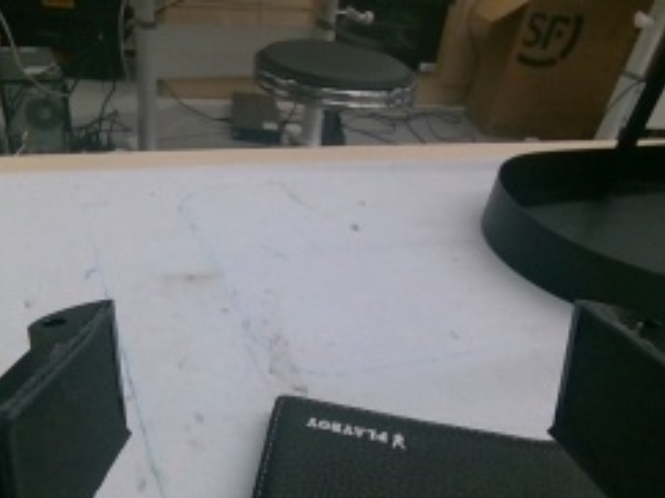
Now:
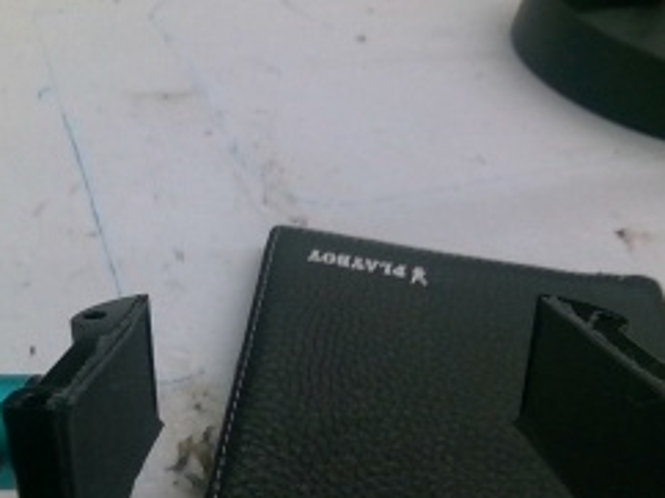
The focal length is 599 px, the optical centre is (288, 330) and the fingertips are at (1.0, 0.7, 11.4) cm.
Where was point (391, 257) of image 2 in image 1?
[376, 424]
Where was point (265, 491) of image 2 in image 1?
out of view
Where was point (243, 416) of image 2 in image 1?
out of view
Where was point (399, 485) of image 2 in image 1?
out of view
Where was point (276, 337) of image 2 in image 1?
[279, 492]
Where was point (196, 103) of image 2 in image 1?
[216, 283]
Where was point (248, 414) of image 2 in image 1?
out of view
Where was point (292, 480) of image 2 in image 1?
out of view
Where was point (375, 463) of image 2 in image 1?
out of view
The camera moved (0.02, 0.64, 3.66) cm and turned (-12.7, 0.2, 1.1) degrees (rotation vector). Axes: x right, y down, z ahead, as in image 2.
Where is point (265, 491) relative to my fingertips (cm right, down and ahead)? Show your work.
In image 1: out of view, so can't triangulate
Depth by eye: about 12.8 cm
Right of the camera = (x - centre x) * depth / focal length = (265 - 288) * 12.8 / 599 = -0.5 cm
Down from the camera = (y - centre y) * depth / focal length = (491 - 330) * 12.8 / 599 = 3.4 cm
Offset = (right, down, depth) - fingertips = (-0.5, 3.4, 12.8) - (1.0, 0.7, 11.4) = (-1.5, 2.7, 1.4) cm
Would the fingertips close on that exact spot? no
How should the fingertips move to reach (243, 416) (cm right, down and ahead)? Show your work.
In image 1: out of view, so can't triangulate
Depth by eye: about 14.0 cm
Right of the camera = (x - centre x) * depth / focal length = (243 - 288) * 14.0 / 599 = -1.1 cm
Down from the camera = (y - centre y) * depth / focal length = (416 - 330) * 14.0 / 599 = 2.0 cm
Offset = (right, down, depth) - fingertips = (-1.1, 2.0, 14.0) - (1.0, 0.7, 11.4) = (-2.1, 1.3, 2.6) cm
Would the fingertips close on that exact spot? no
